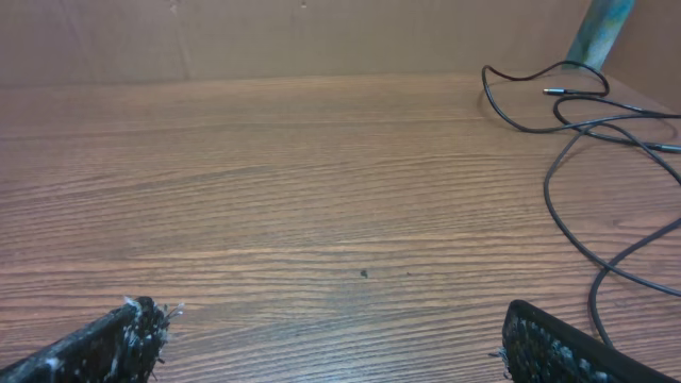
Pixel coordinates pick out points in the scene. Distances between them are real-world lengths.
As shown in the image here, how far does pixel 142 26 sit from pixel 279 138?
0.299 metres

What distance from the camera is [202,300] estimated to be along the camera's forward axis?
262 mm

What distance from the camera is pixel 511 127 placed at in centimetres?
46.8

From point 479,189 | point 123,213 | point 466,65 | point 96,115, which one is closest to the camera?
point 123,213

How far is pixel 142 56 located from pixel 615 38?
2.641 ft

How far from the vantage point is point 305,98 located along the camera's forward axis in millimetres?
525

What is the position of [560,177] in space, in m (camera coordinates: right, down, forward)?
(0.251, -0.014, 0.385)

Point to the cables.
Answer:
(546,186)

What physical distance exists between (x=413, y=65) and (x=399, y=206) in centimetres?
35.5

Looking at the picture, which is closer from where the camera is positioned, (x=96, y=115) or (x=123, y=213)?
(x=123, y=213)

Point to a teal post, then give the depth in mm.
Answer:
(598, 30), 603 mm

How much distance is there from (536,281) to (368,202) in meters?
0.160

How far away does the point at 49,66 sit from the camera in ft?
1.767

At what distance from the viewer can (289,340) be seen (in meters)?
0.239

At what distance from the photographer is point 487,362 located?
0.229 m

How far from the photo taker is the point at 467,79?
590 mm

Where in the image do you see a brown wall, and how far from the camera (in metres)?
[266, 38], 0.548 metres

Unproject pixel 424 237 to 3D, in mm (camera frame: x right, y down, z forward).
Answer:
(79, 44, 313)

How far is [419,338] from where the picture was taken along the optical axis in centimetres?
24.1
